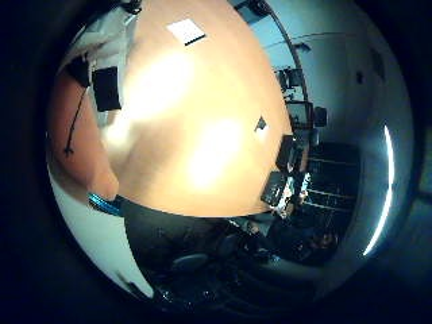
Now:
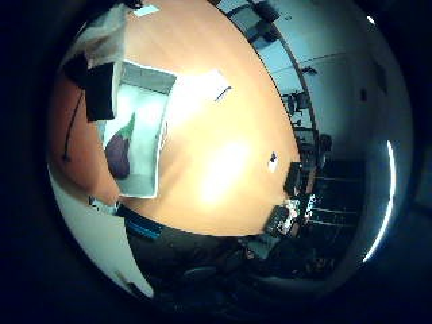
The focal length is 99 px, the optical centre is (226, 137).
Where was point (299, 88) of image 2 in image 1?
[291, 64]
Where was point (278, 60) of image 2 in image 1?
[269, 35]
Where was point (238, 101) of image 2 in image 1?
[214, 50]
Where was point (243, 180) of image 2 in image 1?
[223, 142]
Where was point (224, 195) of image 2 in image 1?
[196, 159]
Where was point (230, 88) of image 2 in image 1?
[204, 36]
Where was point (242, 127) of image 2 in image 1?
[219, 76]
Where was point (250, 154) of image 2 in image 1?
[231, 111]
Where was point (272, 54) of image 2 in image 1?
[262, 28]
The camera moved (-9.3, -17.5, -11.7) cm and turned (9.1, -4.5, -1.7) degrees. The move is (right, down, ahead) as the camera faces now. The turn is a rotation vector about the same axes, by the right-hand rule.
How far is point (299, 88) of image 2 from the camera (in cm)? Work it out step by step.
Same point in image 1: (291, 64)
Lens distortion: too large to triangulate
Depth ≈ 192.9 cm
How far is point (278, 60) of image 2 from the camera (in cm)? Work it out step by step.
Same point in image 1: (269, 35)
Lens distortion: too large to triangulate
Depth ≈ 179.9 cm
